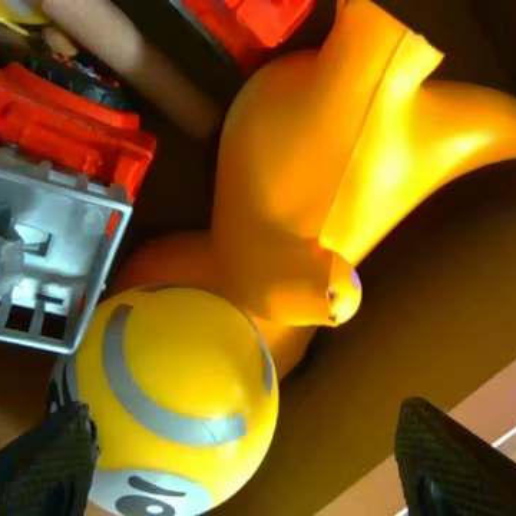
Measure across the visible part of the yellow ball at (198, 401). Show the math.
Physical span ≈ 5.6 cm
Opposite edges: (52, 401), (277, 401)
Span in pixels = 277 - 52 = 225 px
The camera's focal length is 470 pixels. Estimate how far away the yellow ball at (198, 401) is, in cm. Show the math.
Depth = focal length · physical span / span in pixels = 470 · 5.6 / 225 = 11.7 cm
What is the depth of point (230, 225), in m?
0.128
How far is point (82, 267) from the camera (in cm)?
11.5
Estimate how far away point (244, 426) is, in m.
0.113
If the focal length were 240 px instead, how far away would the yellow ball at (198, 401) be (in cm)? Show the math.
Depth = focal length · physical span / span in pixels = 240 · 5.6 / 225 = 6.0 cm
